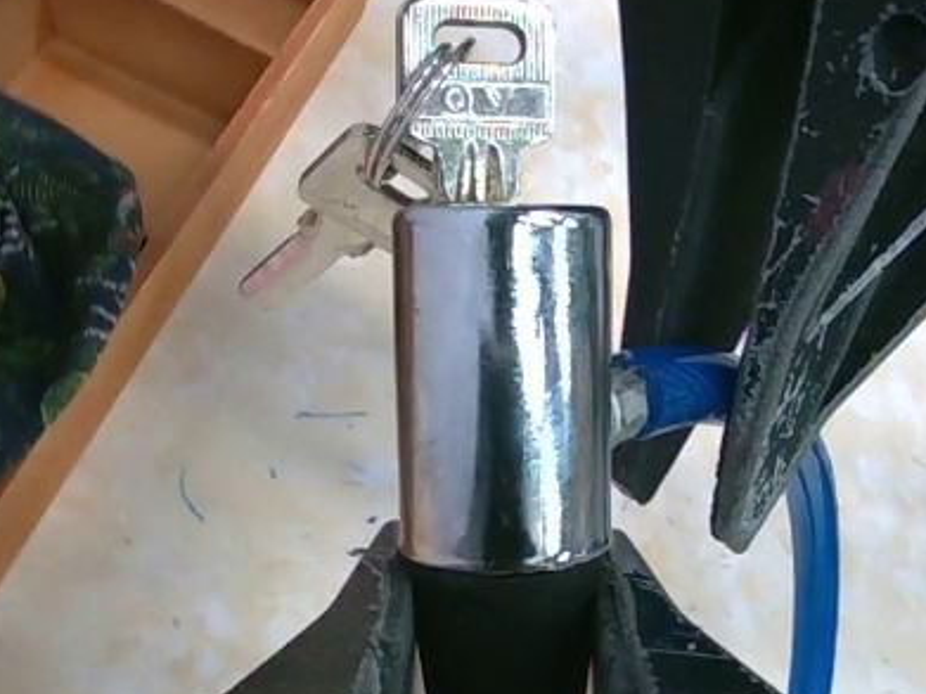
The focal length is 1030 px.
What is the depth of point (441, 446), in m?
0.11
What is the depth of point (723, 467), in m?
0.16
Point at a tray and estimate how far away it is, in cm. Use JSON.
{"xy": [157, 24], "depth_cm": 34.7}
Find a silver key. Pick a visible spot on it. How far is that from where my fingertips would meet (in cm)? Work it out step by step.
Where the fingertips would meet: at (511, 555), depth: about 14.9 cm
Silver key: at (484, 119), depth: about 12.0 cm
Ahead = object depth - fingertip depth = 12.0 - 14.9 = -2.9 cm
Right of the fingertips: about -0.3 cm
Down from the fingertips: about -5.5 cm
Straight-line distance = sqrt(ahead^2 + right^2 + down^2) = sqrt((-2.9)^2 + (-0.3)^2 + (-5.5)^2) = 6.2 cm
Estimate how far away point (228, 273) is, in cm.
35.7
